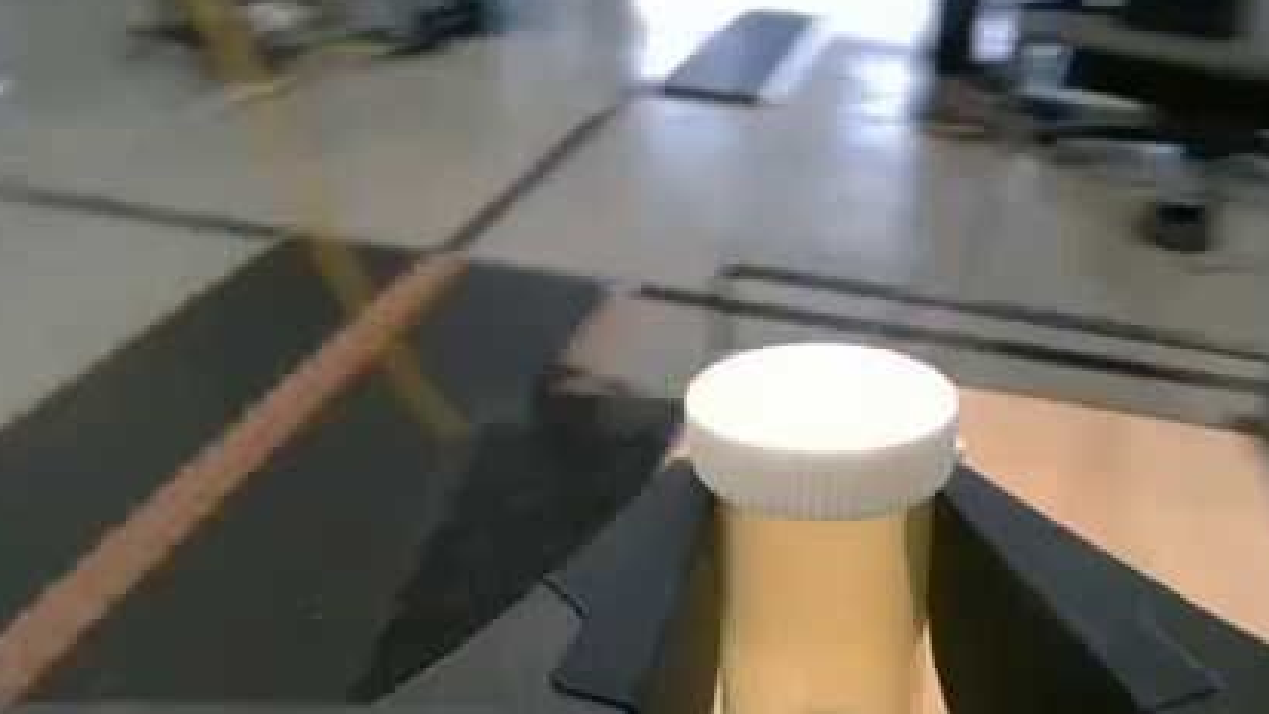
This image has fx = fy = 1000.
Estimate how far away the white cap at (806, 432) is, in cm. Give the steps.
Actual size ≈ 2.4 cm
Opposite edges: (688, 432), (957, 432)
Size in pixels = 957 − 688 = 269 px
Depth = focal length × actual size ÷ size in pixels = 1000 × 2.4 ÷ 269 = 8.9 cm
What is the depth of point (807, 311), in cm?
243.6
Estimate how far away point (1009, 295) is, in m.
2.54
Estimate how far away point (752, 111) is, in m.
3.62
